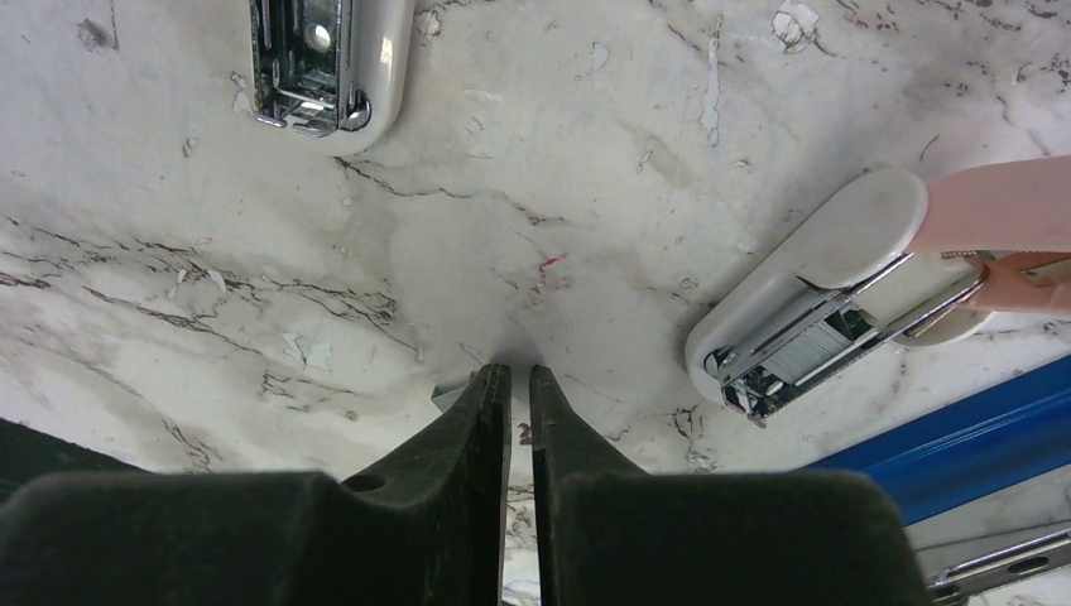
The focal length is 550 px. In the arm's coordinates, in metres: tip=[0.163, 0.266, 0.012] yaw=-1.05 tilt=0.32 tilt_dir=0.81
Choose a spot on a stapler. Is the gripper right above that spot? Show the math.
Stapler: pixel (916, 255)
Going straight down, the gripper lands at: (520, 372)
Gap right in the picture ~ 0.077 m
Gap up in the picture ~ 0.049 m
Picture right, in the arm's axes = (cos(yaw), sin(yaw)) = (cos(-1.05), sin(-1.05)) = (0.498, -0.867)
Picture up, in the arm's axes = (-sin(yaw), cos(yaw)) = (0.867, 0.498)
Move = gap right * picture right + gap up * picture up = 0.077 * (0.498, -0.867) + 0.049 * (0.867, 0.498) = (0.081, -0.042) m
Target = tip + move = (0.163, 0.266) + (0.081, -0.042) = (0.244, 0.224) m
Distance to move = sqrt(0.081**2 + (-0.042)**2) = 0.091 m
Lined up (within 0.02 m)? 0.091 >= 0.02, so no
